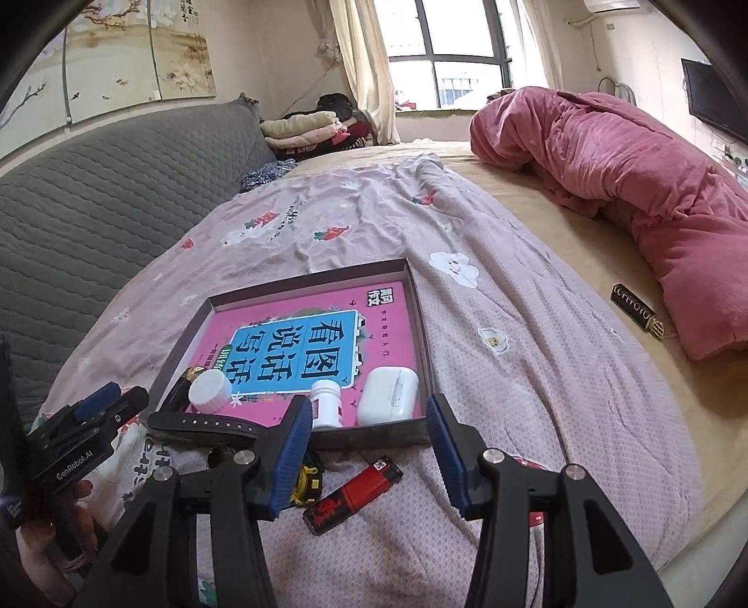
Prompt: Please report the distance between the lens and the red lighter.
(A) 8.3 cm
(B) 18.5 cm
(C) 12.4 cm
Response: (B)

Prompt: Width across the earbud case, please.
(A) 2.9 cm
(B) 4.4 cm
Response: (B)

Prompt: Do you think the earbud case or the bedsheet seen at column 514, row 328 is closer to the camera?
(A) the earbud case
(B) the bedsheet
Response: (A)

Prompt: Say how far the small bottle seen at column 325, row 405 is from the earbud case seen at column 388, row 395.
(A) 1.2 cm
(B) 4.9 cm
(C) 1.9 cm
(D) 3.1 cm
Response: (B)

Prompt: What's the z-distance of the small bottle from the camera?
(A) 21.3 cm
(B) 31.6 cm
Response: (A)

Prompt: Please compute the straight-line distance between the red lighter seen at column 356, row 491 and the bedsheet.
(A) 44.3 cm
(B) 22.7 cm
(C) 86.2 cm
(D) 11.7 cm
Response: (B)

